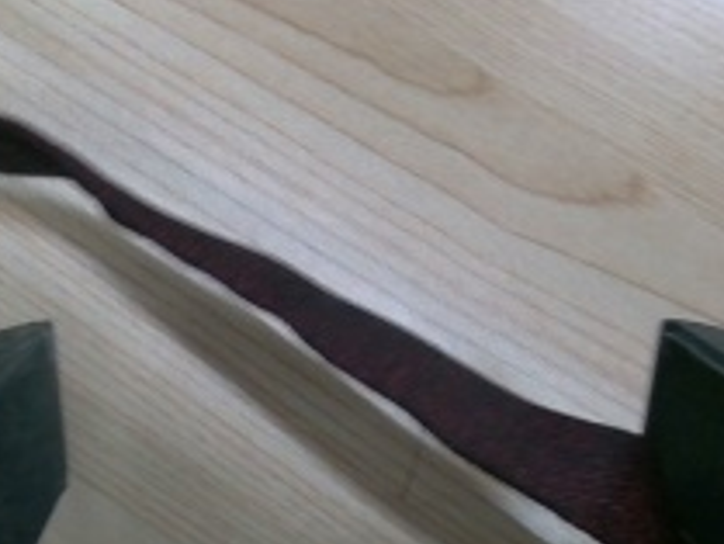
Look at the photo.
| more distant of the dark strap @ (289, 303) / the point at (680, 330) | The dark strap @ (289, 303) |
